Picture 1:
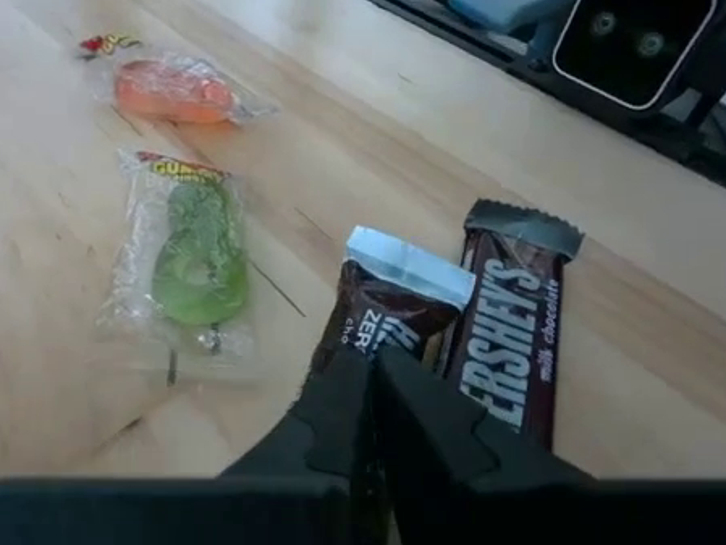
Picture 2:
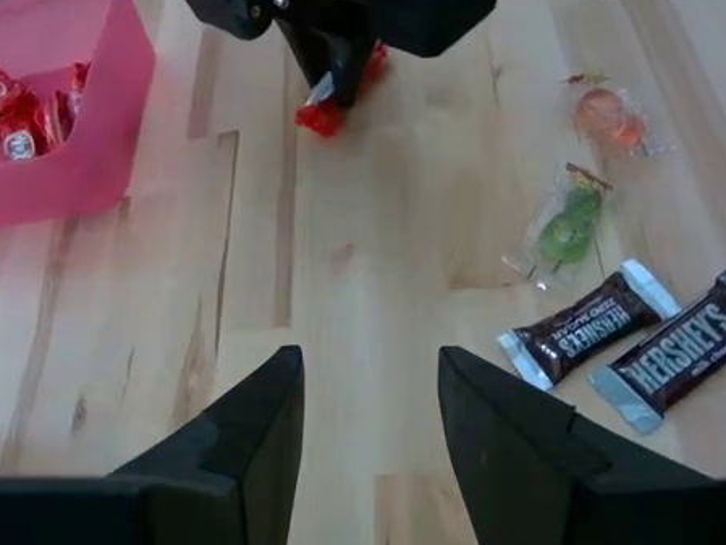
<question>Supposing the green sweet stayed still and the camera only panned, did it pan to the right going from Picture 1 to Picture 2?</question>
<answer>No.</answer>
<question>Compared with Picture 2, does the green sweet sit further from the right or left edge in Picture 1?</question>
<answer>Right.</answer>
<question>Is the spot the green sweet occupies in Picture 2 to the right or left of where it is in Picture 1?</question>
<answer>Right.</answer>
